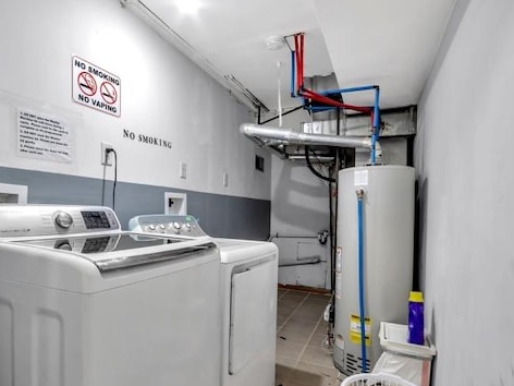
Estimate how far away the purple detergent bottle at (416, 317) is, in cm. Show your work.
Endpoints: (416, 290), (416, 344)
Real span ≈ 30.1 cm
Apparent span = 344 - 290 = 54 px
Focal length ≈ 310 px
Depth = focal length · real span / apparent span = 310 · 30.1 / 54 = 172.8 cm
